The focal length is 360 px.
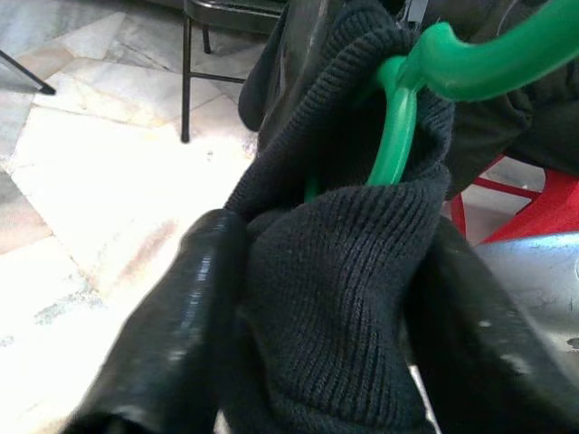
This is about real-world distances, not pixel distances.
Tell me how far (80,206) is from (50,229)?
3.23 inches

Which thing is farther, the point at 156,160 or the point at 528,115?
the point at 156,160

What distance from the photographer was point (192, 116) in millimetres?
1071

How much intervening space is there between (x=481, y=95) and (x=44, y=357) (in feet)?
2.810

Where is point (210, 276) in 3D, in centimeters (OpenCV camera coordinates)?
(-1.5, 1.1, 6.8)

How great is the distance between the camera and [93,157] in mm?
937

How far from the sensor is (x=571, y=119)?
0.540 metres

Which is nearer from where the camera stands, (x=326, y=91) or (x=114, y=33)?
(x=326, y=91)

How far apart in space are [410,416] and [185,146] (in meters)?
1.027

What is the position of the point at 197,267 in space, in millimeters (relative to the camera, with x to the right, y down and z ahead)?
(-17, 9, 69)

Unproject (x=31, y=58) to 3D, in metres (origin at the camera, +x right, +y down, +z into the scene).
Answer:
(-0.770, -0.485, 1.075)

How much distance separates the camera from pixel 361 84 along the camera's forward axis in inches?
2.89

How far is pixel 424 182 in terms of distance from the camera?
2.58 inches

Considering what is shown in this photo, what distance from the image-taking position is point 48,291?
0.753 m

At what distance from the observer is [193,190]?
946mm

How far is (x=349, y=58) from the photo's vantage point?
0.072 m

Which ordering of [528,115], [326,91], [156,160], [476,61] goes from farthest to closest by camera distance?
[156,160], [528,115], [326,91], [476,61]

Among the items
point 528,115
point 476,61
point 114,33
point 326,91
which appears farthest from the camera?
point 114,33

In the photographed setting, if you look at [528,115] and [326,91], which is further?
[528,115]

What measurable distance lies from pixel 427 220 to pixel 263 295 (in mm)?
36

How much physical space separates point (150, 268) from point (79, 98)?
0.582m

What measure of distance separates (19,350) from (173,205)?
426mm

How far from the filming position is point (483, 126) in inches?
22.59
